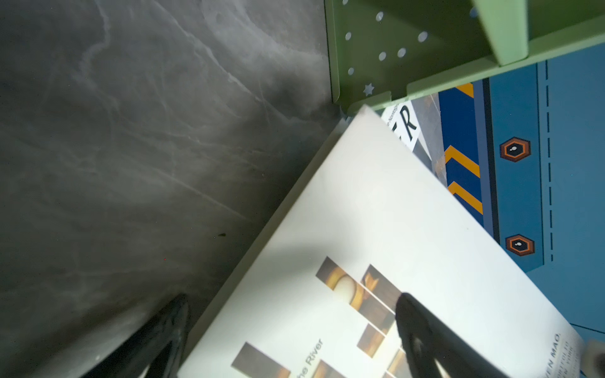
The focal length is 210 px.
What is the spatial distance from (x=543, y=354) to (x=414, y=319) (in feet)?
0.609

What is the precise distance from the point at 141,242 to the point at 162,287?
0.025 m

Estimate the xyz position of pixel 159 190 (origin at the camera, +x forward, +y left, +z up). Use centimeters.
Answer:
(10.9, 6.9, -0.2)

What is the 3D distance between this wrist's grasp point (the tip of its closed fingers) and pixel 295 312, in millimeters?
11

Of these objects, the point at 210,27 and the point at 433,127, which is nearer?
the point at 210,27

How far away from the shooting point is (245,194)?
0.140 metres

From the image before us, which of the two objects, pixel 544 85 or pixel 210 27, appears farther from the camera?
pixel 544 85

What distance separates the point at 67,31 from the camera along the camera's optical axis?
0.088 meters

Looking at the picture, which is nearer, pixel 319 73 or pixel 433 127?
pixel 319 73

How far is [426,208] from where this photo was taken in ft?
0.432

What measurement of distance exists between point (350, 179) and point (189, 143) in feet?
0.299

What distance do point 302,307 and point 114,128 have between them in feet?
0.389

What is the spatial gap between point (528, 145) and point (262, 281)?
58.4 cm

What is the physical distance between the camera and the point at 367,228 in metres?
0.117

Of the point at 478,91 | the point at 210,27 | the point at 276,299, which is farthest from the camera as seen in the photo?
the point at 478,91

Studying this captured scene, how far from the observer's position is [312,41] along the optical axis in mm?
186

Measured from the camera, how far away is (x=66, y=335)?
0.282 ft

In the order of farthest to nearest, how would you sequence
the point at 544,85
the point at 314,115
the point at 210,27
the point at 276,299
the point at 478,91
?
the point at 478,91, the point at 544,85, the point at 314,115, the point at 210,27, the point at 276,299

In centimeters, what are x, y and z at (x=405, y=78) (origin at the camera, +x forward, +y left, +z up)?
(16.1, -8.4, 7.6)

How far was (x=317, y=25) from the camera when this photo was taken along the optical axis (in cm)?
19.1

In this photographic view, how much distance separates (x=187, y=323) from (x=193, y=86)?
11.2cm

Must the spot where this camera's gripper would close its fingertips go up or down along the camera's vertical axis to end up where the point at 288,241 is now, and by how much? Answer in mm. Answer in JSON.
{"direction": "up", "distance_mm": 25}

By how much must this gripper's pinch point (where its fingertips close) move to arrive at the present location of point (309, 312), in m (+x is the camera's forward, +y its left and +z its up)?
(0.011, -0.008, -0.008)

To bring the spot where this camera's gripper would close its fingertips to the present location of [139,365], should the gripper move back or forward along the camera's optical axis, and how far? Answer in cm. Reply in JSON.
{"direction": "back", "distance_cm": 3.3}

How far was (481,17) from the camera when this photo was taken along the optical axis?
7.7 centimetres

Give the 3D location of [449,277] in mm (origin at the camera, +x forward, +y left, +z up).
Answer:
(136, -99, -55)

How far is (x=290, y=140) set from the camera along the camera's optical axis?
0.168m
